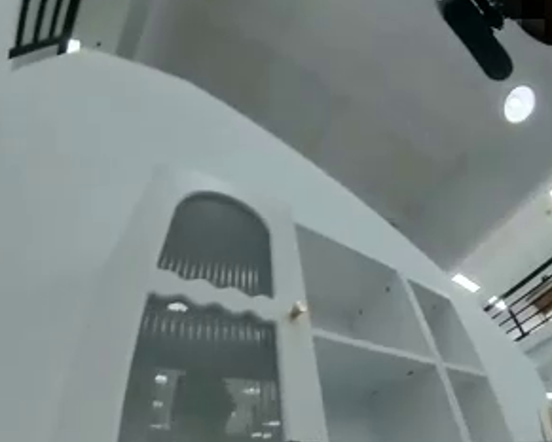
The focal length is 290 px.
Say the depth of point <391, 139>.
About 460.0 centimetres

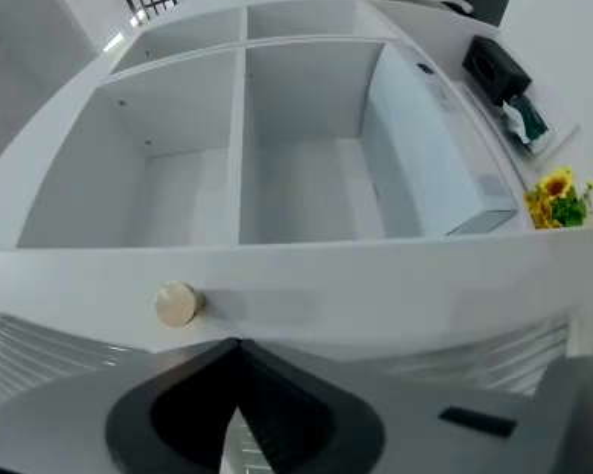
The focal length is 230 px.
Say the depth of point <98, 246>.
About 33.7 centimetres

